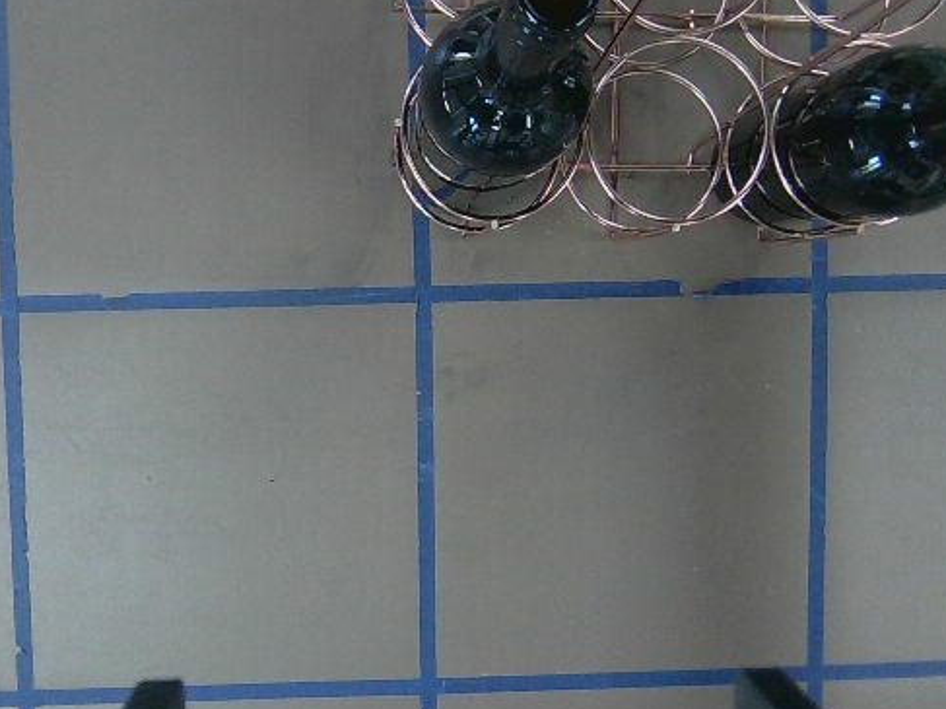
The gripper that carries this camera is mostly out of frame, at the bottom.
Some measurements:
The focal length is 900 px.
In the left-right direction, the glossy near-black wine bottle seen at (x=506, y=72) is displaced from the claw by 3.1 cm to the right.
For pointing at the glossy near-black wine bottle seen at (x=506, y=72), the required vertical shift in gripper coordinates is up.
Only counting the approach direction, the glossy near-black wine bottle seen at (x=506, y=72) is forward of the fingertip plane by 18.3 cm.
